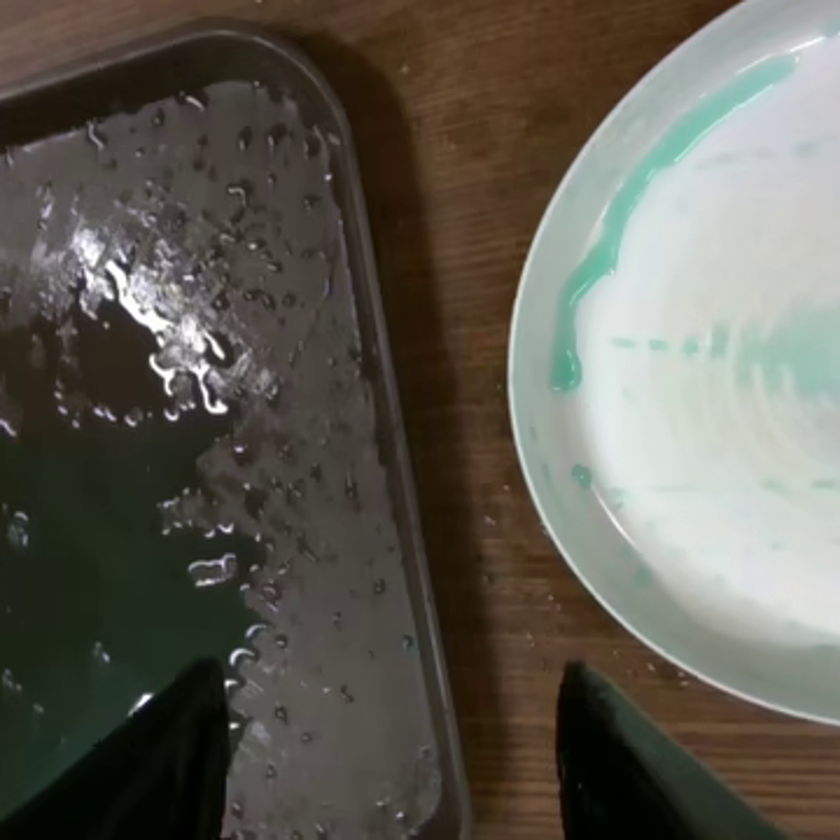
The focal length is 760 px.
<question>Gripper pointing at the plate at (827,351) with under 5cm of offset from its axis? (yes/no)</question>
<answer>No</answer>
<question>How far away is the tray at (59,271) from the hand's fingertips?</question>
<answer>22.5cm away.</answer>
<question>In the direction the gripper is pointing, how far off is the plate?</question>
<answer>Around 11.9cm forward.</answer>
